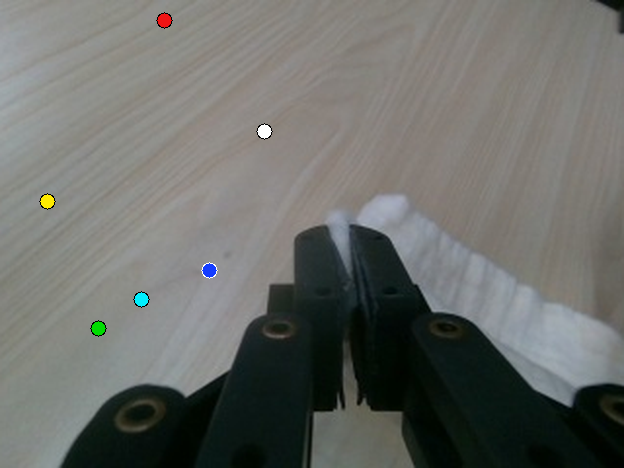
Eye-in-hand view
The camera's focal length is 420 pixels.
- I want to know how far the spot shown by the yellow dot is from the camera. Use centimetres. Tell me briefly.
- I'd estimate 16.6 cm.
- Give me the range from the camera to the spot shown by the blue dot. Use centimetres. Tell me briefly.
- About 16.8 cm from the camera.
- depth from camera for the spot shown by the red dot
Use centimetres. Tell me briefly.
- It's roughly 23.9 cm from the lens.
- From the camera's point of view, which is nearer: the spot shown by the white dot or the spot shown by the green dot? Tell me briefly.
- The spot shown by the green dot.
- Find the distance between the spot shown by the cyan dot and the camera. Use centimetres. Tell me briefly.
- I'd estimate 15.5 cm.
